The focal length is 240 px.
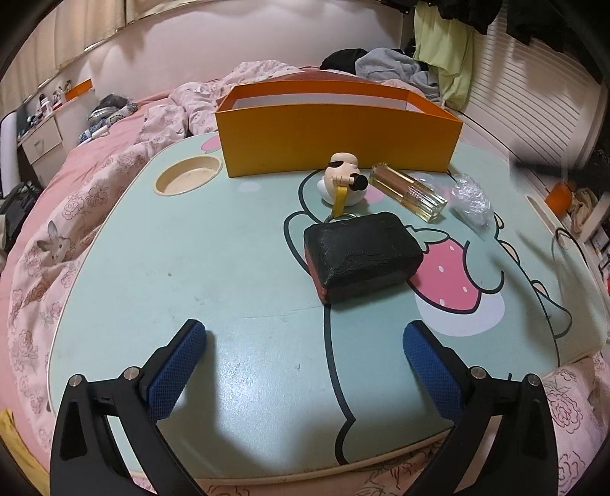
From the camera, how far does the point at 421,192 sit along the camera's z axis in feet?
0.540

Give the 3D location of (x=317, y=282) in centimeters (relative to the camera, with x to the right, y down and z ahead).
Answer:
(0.7, 1.4, 11.9)

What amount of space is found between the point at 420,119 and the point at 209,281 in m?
0.218

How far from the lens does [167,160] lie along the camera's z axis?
0.808ft

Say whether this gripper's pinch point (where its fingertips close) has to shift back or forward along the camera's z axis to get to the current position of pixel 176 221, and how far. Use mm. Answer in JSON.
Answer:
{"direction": "forward", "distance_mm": 39}

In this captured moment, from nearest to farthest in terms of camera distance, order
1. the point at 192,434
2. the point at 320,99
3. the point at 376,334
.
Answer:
the point at 192,434 → the point at 376,334 → the point at 320,99

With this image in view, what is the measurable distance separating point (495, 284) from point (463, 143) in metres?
0.311

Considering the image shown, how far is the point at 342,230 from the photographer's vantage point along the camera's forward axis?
12.0 cm

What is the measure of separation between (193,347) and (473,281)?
0.175m

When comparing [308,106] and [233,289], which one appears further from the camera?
[308,106]

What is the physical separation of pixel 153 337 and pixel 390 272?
13.6cm

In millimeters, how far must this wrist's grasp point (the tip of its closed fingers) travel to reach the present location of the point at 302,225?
65

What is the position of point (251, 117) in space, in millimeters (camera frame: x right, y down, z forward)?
(-41, -109, 158)

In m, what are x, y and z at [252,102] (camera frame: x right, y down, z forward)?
(-0.062, -0.189, 0.240)

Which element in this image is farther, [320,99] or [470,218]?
[320,99]

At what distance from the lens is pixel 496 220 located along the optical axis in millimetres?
175

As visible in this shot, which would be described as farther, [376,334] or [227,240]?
[227,240]

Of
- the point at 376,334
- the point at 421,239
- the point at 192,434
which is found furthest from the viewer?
the point at 421,239

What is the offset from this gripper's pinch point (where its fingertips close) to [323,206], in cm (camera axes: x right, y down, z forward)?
(1.6, -7.2, 4.5)

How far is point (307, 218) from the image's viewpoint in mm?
168

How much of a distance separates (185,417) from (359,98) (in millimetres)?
356

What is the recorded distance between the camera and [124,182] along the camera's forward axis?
0.295 m

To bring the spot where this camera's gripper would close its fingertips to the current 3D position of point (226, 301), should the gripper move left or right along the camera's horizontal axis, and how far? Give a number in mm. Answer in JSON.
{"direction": "left", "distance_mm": 43}

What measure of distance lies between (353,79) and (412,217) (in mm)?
285

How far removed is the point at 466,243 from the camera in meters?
0.153

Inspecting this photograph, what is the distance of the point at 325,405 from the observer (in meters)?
0.090

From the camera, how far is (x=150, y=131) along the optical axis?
1.413 feet
